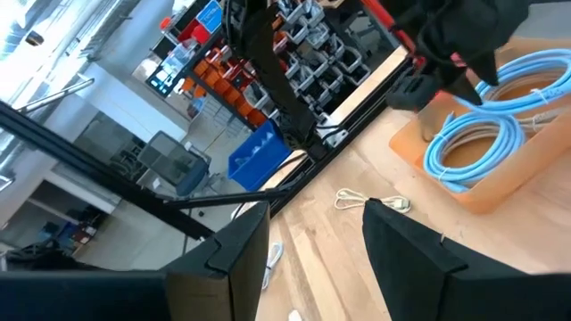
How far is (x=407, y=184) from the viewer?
51.5 centimetres

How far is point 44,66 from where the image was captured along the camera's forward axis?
158.81 inches

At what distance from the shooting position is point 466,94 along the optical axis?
344mm

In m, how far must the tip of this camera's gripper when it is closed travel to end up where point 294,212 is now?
0.608

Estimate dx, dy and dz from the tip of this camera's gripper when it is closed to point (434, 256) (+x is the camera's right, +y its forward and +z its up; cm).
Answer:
(2.3, -4.5, -0.3)

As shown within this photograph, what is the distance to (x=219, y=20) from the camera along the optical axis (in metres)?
2.091

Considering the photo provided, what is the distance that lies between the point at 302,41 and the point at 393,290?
93.42 inches

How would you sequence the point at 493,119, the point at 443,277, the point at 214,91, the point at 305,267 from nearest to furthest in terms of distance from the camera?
the point at 443,277, the point at 493,119, the point at 305,267, the point at 214,91

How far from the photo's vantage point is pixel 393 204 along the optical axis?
19.66 inches

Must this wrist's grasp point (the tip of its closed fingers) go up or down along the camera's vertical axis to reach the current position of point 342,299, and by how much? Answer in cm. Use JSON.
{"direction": "down", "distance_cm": 20.3}

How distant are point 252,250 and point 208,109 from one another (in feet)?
9.911

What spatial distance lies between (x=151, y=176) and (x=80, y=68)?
254.3cm

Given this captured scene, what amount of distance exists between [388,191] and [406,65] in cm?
35.9

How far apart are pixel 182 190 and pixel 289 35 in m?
2.161

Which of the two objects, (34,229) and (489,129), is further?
(34,229)

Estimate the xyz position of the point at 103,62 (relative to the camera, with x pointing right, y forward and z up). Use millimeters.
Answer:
(-3045, 4755, 1647)

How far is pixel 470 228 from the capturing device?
391 mm

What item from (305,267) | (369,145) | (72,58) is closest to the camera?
(305,267)

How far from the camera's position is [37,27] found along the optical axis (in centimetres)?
375.0

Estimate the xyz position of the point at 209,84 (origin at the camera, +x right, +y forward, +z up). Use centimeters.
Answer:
(-70.5, 262.4, 70.8)

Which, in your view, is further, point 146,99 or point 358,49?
point 146,99

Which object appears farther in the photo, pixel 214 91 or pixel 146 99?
pixel 146 99

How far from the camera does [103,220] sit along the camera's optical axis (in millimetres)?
5374

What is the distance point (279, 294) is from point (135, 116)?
5.342m

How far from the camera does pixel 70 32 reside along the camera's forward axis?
157.03 inches

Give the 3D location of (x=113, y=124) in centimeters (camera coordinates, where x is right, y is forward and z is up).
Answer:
(-301.6, 501.2, 66.0)

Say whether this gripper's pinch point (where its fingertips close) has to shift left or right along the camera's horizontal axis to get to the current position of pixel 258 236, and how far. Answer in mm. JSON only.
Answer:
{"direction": "left", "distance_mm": 19}
